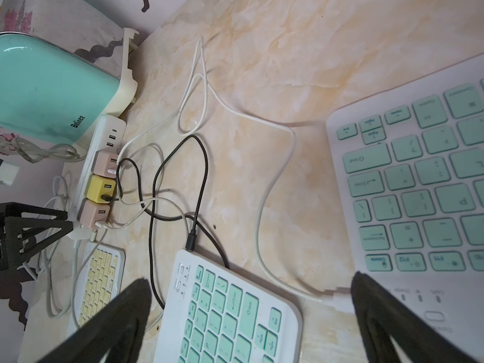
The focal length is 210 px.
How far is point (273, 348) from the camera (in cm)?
15.9
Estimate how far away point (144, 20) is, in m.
0.467
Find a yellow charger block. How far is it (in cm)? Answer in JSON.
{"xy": [101, 186], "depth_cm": 36.0}
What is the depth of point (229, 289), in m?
0.193
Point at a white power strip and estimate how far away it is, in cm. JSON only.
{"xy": [107, 138], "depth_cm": 39.6}
